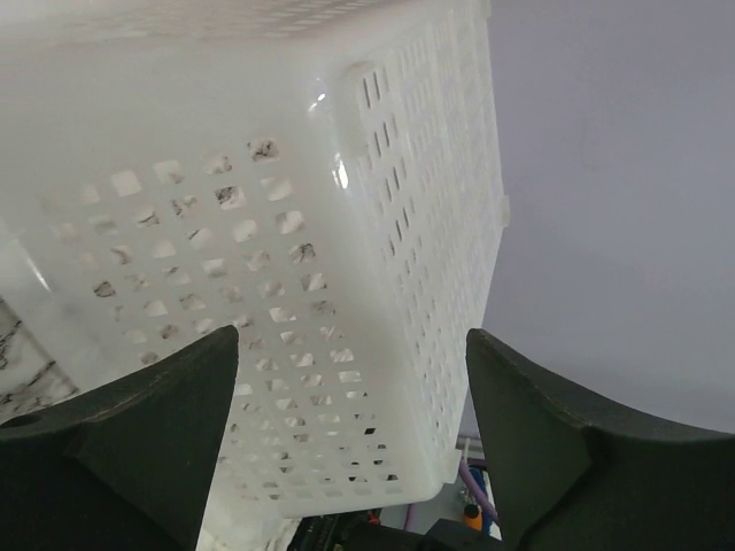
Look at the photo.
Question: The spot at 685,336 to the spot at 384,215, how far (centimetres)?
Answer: Roughly 45.2 centimetres.

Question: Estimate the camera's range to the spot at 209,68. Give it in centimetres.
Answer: Looks like 10.9 centimetres.

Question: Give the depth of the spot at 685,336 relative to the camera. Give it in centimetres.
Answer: I'd estimate 45.5 centimetres.

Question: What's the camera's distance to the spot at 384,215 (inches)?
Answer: Roughly 5.6 inches from the viewpoint.

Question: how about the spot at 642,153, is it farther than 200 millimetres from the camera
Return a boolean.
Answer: true

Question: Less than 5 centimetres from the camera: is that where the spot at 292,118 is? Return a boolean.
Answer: false

